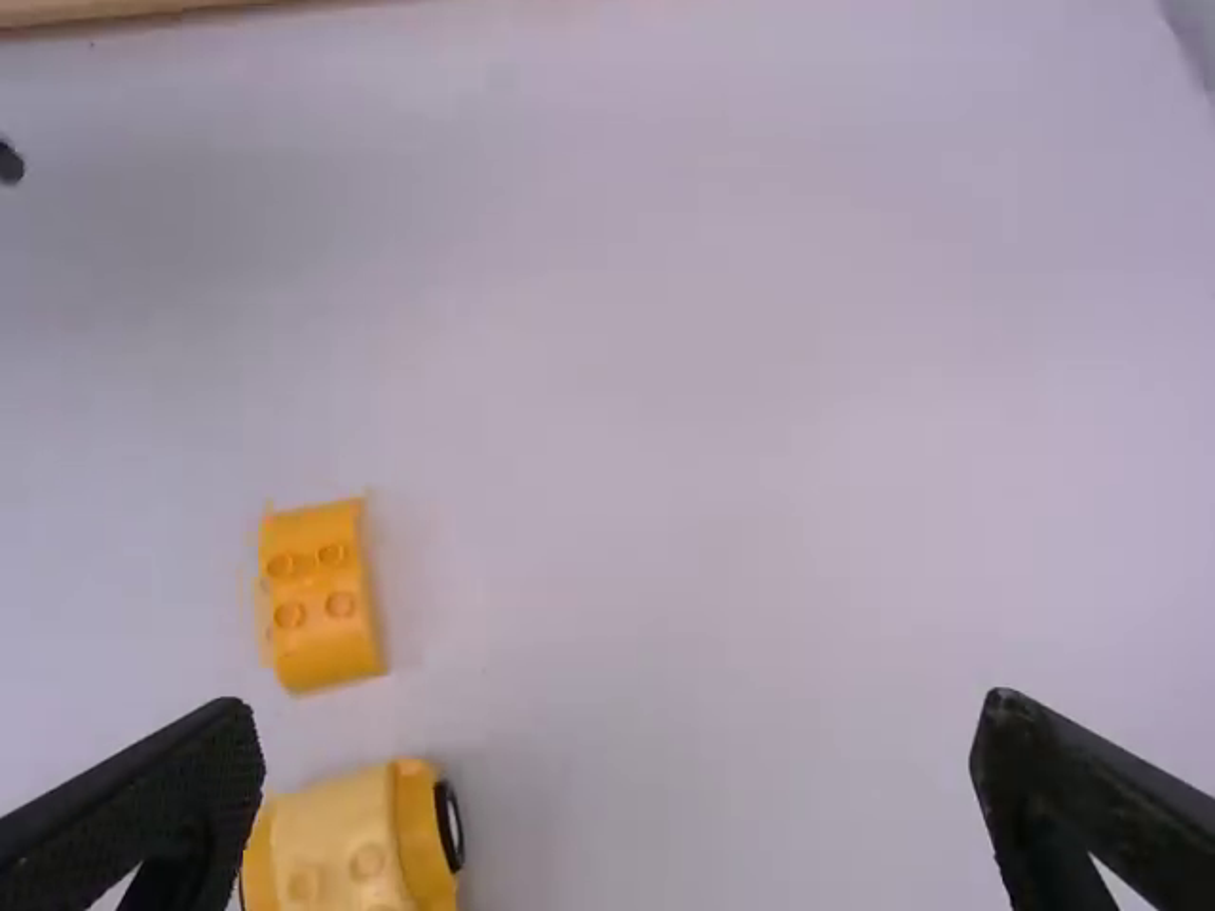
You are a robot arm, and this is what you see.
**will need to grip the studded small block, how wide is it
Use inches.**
My estimate is 1.4 inches.

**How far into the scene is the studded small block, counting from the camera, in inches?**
Its depth is about 9.5 inches.

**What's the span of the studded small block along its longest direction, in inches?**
It's 2.4 inches long.

